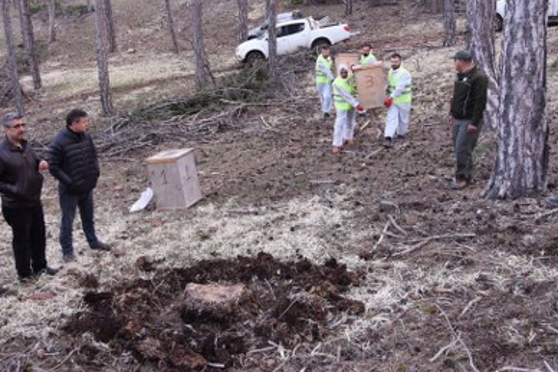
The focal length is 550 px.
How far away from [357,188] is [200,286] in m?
3.71

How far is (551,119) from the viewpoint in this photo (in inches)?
409

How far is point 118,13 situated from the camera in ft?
117

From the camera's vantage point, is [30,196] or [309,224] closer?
[30,196]

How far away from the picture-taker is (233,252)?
21.6 ft

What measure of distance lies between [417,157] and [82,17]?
31929 mm

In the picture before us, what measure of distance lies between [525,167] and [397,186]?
1.84m

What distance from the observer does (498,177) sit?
713cm

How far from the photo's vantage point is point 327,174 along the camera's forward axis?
30.2 feet

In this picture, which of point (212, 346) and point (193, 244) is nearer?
point (212, 346)

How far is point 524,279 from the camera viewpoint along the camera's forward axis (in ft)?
16.7

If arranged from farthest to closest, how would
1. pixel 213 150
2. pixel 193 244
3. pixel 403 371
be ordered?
pixel 213 150 → pixel 193 244 → pixel 403 371

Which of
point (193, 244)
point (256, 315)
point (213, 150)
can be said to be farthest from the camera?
point (213, 150)

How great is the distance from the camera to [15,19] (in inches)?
1745

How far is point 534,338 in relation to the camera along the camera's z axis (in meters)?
4.21

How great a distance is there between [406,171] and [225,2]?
2734cm

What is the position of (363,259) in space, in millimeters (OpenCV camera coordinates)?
(886, 769, 5986)

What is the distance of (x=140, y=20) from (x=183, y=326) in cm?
3180

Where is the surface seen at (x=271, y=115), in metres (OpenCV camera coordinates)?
(-0.20, -1.77, 13.74)

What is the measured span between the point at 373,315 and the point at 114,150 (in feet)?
29.0

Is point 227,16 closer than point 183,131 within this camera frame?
No

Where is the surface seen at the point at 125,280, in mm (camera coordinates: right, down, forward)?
(-1658, 1021, 5987)

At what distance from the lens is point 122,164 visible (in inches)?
455
